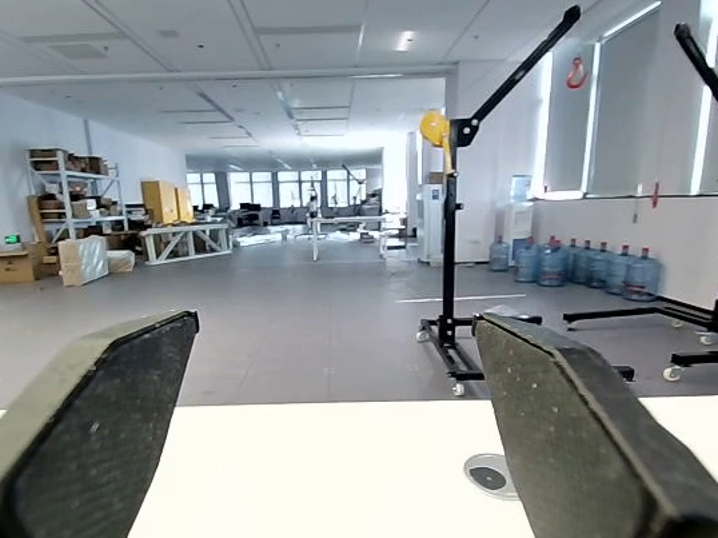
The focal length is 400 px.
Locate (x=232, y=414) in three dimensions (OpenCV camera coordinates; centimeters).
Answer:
(-14.1, 16.3, 44.0)

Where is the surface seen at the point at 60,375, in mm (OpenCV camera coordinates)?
(-45, 16, 58)

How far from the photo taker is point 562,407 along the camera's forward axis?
0.065 meters

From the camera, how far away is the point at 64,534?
51 mm

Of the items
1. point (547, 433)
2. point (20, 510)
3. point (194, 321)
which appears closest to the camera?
point (20, 510)

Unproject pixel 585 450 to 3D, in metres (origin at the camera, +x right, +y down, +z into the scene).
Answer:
(0.033, 0.026, 0.059)

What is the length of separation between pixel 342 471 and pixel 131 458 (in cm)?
31.3

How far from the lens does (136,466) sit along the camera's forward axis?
6.8 cm

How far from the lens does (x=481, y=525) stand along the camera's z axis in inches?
11.29

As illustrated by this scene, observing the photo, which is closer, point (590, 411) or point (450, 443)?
point (590, 411)

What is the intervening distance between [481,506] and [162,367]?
1.007 ft

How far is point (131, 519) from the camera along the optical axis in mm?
67

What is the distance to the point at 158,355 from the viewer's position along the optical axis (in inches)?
3.02

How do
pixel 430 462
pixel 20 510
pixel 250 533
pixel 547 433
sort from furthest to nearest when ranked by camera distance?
pixel 430 462 > pixel 250 533 > pixel 547 433 > pixel 20 510

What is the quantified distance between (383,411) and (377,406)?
1.2cm

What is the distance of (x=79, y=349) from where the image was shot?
6.4cm

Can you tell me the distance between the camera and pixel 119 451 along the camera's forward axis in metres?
0.064

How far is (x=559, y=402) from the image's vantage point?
65 millimetres

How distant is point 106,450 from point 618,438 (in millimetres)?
74

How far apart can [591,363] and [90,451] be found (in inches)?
3.10

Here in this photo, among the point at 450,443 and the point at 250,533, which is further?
the point at 450,443

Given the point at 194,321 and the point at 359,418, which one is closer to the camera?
the point at 194,321

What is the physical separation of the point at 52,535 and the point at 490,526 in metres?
0.311
